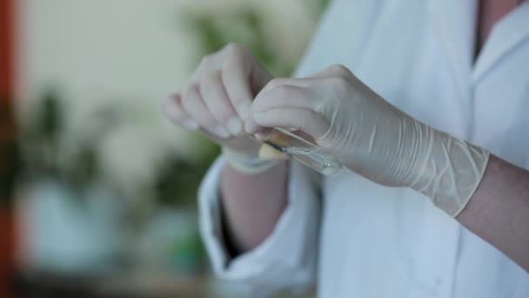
Along the camera's viewing axis, the glove cuff located at (451, 172) is 0.732 m out.
The white rubber glove located at (372, 135) and the small tube located at (303, 152) sit about 0.059 m from each other.
Measured in 3D, the distance from the glove cuff located at (451, 172) to pixel (528, 62) is 0.145 m.
Judging by eye, the small tube is 0.757 m from the camera.
Seen from the camera, pixel (421, 30) lies at a depth of 0.880 m.
The actual distance between pixel (352, 18) and pixel (464, 11) is close to 0.118 m.
